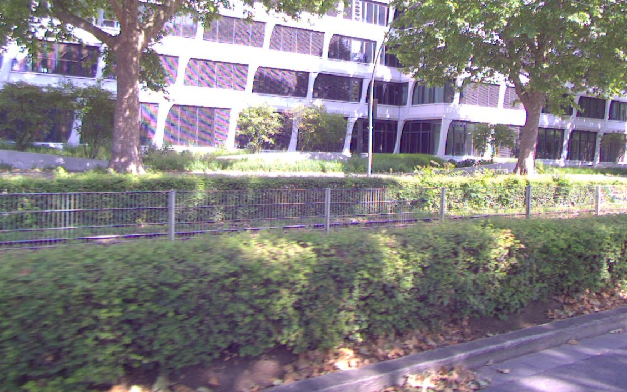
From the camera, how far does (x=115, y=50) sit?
68.1ft

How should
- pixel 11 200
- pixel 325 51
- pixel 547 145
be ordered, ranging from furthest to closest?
pixel 547 145, pixel 325 51, pixel 11 200

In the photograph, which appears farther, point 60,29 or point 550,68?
point 550,68

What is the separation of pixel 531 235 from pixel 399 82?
4885 cm

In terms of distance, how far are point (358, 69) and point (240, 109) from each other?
1766 cm

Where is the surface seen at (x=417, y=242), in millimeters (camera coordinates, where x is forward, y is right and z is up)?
(4293, 802, -343)

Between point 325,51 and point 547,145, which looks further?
point 547,145

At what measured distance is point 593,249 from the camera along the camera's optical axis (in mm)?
5725

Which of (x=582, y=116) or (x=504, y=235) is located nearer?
(x=504, y=235)

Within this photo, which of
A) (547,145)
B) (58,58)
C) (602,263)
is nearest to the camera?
(602,263)

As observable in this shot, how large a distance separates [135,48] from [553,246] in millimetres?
18977

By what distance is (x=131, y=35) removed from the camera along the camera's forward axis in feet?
67.7

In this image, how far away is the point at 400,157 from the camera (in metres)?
37.7

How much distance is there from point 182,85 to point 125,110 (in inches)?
801

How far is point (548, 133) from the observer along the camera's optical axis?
185ft

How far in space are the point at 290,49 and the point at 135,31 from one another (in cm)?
2598

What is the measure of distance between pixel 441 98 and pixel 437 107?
2.64 feet

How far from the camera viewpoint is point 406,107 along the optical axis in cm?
5115

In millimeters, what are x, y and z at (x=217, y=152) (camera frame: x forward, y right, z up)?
(32862, -5841, 2552)

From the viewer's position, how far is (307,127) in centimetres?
3550

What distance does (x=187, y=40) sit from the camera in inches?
1598

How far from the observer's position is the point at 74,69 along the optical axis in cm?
3683

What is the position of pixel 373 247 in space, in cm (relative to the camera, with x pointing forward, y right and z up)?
(402, 43, -35)
